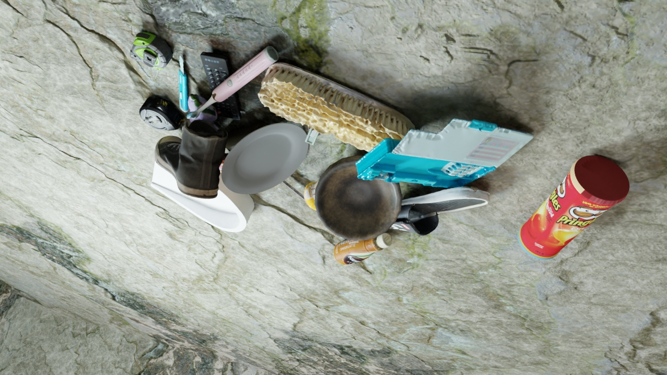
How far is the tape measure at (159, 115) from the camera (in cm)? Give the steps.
Edges: (139, 114), (183, 114)
Actual size across the line of sight ≈ 8.6 cm
Size in the image = 183 - 139 = 44 px
Focal length ≈ 480 px
Distance = focal length × actual size / size in the image = 480 × 8.6 / 44 = 93.8 cm
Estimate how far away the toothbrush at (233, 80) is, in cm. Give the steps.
Edges: (188, 118), (276, 50)
Actual size across the line of sight ≈ 18.7 cm
Size in the image = √((276 - 188)² + (118 - 50)²) = 111 px
Distance = focal length × actual size / size in the image = 480 × 18.7 / 111 = 80.9 cm
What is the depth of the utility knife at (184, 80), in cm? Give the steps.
Edges: (181, 54), (184, 112)
Actual size across the line of sight ≈ 10.5 cm
Size in the image = √((184 - 181)² + (112 - 54)²) = 58 px
Distance = focal length × actual size / size in the image = 480 × 10.5 / 58 = 86.9 cm
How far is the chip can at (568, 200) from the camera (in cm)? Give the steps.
Edges: (521, 245), (618, 165)
Actual size across the line of sight ≈ 21.4 cm
Size in the image = √((618 - 521)² + (245 - 165)²) = 126 px
Distance = focal length × actual size / size in the image = 480 × 21.4 / 126 = 81.5 cm
